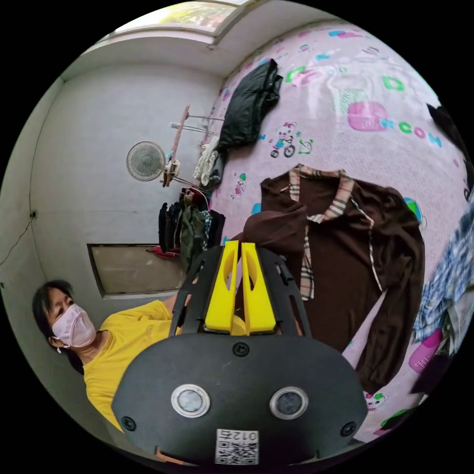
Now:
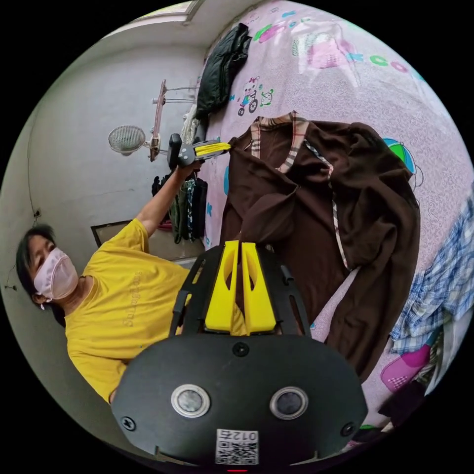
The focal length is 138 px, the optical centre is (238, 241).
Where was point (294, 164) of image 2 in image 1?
[342, 214]
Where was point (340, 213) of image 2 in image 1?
[375, 252]
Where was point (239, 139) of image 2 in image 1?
[273, 181]
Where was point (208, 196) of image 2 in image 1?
[225, 229]
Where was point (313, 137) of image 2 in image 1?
[356, 193]
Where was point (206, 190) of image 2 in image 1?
[223, 223]
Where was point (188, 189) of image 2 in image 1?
[206, 221]
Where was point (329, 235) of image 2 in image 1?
[366, 269]
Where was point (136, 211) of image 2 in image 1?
[136, 235]
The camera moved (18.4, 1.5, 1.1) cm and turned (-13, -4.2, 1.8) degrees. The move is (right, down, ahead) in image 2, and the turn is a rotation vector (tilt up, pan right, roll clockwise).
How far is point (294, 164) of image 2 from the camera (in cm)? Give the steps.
Match in image 1: (342, 214)
Lens distortion: too large to triangulate
Estimated depth: about 25.4 cm
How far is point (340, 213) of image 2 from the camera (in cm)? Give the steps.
Match in image 1: (375, 252)
Lens distortion: too large to triangulate
Estimated depth: about 21.5 cm
